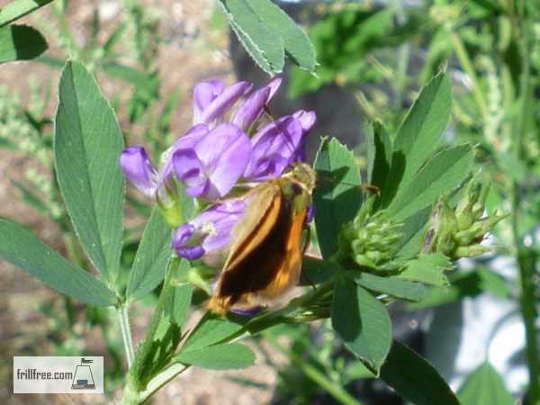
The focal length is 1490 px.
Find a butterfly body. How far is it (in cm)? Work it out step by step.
Location: (266, 244)
Endpoints: (236, 309), (302, 165)
Span in the image = √((302 - 236)² + (309 - 165)²) = 158 px
Actual span ≈ 1.9 cm
Depth = focal length × actual span / span in the image = 1490 × 1.9 / 158 = 17.9 cm
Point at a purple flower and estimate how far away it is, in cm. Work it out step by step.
Location: (222, 144)
Endpoints: (129, 178), (312, 112)
Span in the image = √((312 - 129)² + (178 - 112)²) = 195 px
Actual span ≈ 2.4 cm
Depth = focal length × actual span / span in the image = 1490 × 2.4 / 195 = 18.3 cm
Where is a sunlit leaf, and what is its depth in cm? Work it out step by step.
Location: (90, 167)
Endpoints: (74, 63), (110, 281)
Span in the image = √((110 - 74)² + (281 - 63)²) = 221 px
Actual span ≈ 2.8 cm
Depth = focal length × actual span / span in the image = 1490 × 2.8 / 221 = 18.9 cm
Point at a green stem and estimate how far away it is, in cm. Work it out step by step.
Location: (151, 331)
Endpoints: (124, 394), (176, 257)
Span in the image = √((176 - 124)² + (394 - 257)²) = 147 px
Actual span ≈ 1.8 cm
Depth = focal length × actual span / span in the image = 1490 × 1.8 / 147 = 18.2 cm
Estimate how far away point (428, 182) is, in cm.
18.8
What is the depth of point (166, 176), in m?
0.184
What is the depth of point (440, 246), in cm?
18.1
